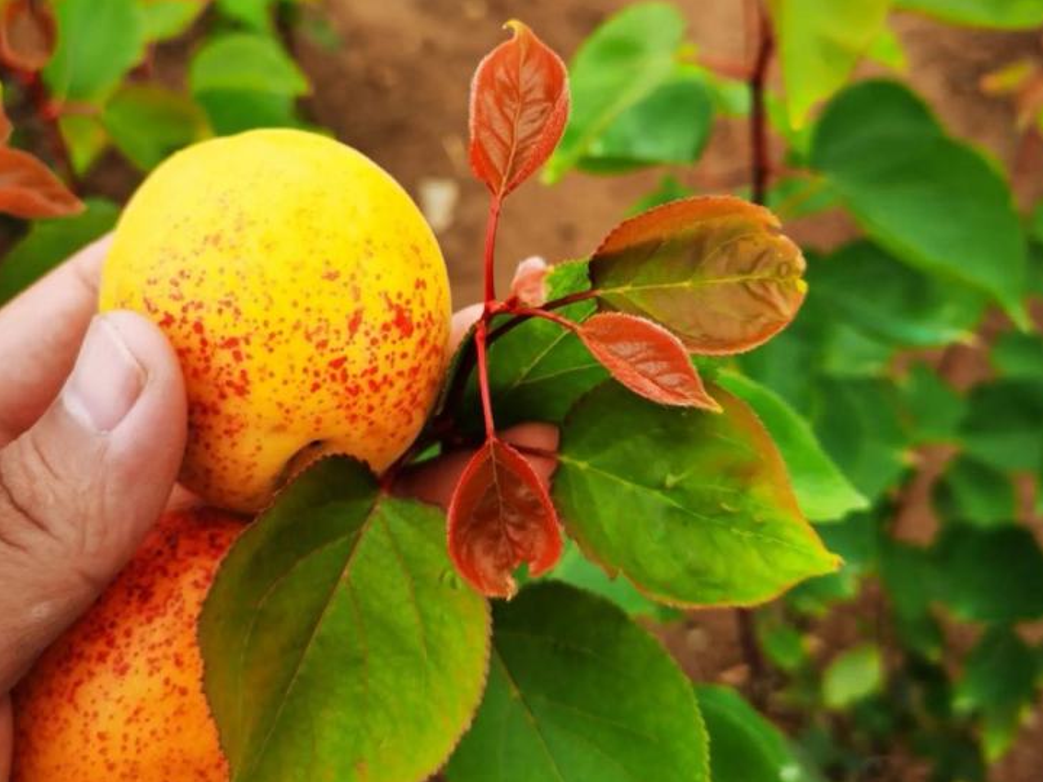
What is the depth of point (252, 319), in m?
0.138
